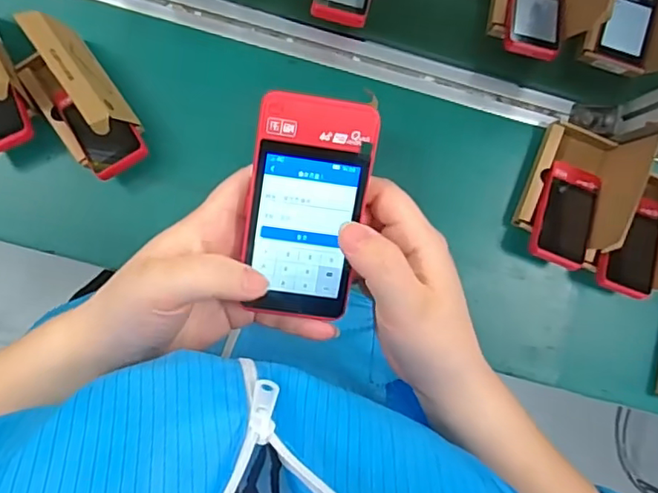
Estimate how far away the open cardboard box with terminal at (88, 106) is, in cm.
62.7
